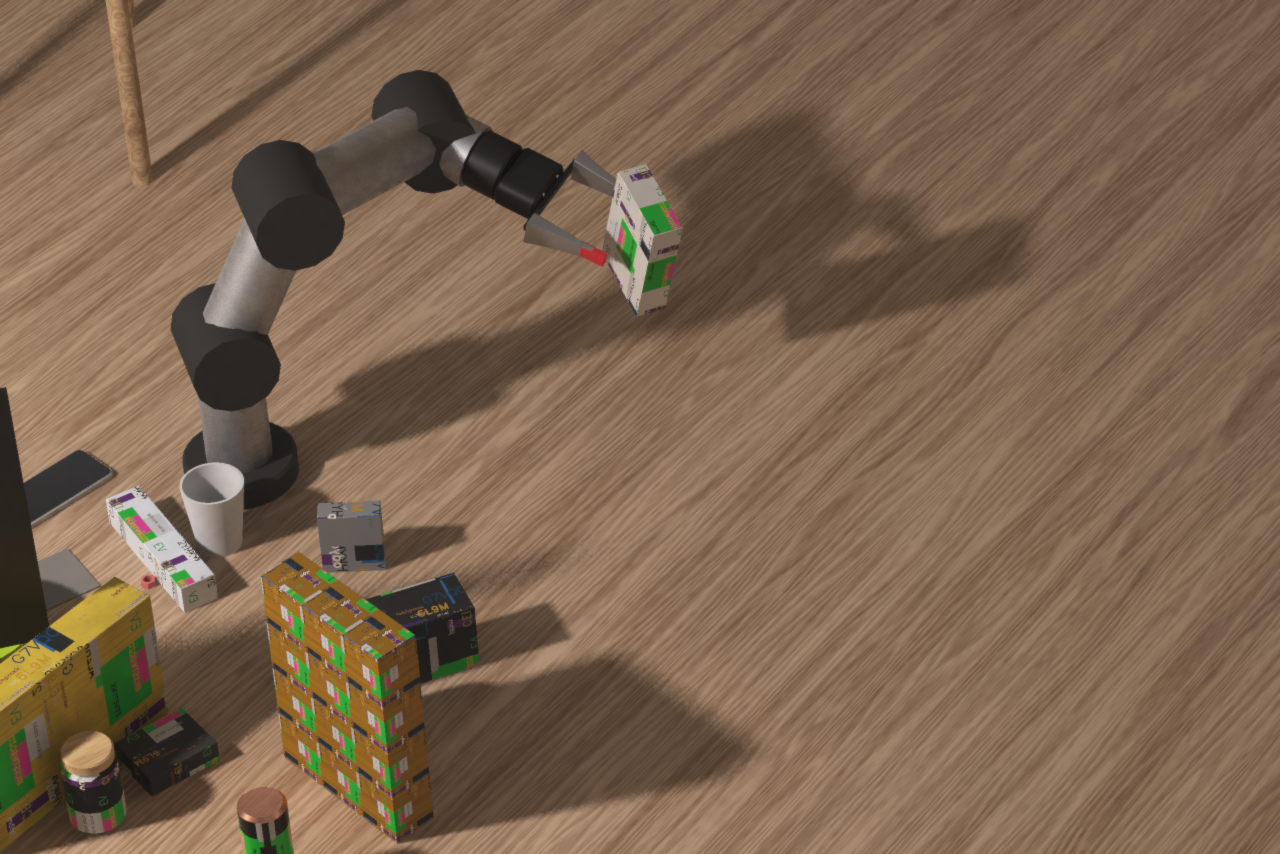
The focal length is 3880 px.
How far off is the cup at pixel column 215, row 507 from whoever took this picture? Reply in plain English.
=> Estimated at 4.51 meters.
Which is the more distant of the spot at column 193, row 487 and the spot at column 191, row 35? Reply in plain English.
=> The spot at column 191, row 35 is more distant.
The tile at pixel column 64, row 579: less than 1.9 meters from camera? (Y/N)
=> N
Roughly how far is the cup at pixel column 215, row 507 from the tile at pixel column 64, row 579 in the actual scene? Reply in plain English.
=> My estimate is 0.20 meters.
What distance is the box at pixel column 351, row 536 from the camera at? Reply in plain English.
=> Its depth is about 4.51 meters.
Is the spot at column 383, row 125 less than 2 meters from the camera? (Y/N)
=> N
